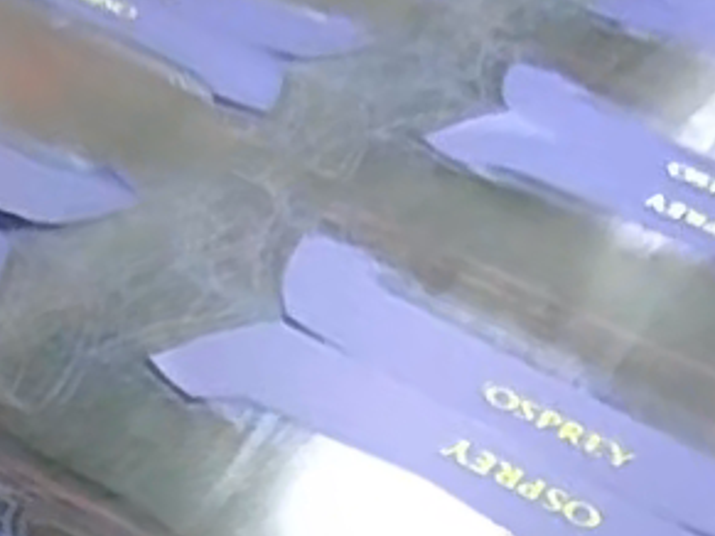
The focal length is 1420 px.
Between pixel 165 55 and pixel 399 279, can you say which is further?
pixel 165 55

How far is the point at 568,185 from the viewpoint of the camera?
1.452m

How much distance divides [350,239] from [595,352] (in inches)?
9.32

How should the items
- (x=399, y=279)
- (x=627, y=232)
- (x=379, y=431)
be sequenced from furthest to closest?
(x=627, y=232), (x=399, y=279), (x=379, y=431)

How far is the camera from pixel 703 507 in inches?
43.81

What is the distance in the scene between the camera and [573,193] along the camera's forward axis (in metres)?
1.446

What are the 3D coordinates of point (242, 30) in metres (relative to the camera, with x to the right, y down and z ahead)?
(-0.127, -0.258, 1.557)

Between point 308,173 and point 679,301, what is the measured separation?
36.1cm

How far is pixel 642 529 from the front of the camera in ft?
3.546

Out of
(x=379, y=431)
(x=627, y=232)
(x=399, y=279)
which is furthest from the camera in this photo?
(x=627, y=232)

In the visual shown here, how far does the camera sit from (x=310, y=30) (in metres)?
1.564

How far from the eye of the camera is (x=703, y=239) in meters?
1.428

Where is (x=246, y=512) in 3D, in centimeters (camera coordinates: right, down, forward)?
(-7.8, 17.4, 100.2)

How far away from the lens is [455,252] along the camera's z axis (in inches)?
51.95

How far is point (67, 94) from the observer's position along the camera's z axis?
141.4 centimetres

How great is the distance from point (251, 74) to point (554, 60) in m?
0.371

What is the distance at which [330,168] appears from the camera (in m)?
1.387

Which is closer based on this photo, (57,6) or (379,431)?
(379,431)

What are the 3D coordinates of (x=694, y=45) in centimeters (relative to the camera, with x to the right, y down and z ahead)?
(40.2, -26.7, 179.2)

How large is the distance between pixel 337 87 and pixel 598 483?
57.2cm

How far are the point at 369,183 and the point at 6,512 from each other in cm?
56.1

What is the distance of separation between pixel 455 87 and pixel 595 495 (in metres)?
0.587

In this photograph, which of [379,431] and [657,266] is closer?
[379,431]
